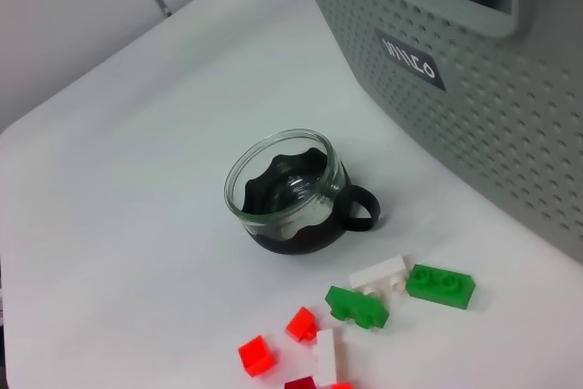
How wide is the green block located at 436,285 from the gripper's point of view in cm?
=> approximately 1.7 centimetres
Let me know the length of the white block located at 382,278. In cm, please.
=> approximately 3.1 centimetres
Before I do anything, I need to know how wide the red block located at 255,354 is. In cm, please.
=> approximately 1.6 centimetres
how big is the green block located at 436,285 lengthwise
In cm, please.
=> approximately 3.2 centimetres
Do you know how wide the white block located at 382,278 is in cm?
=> approximately 1.7 centimetres
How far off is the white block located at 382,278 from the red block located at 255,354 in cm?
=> approximately 8.2 centimetres
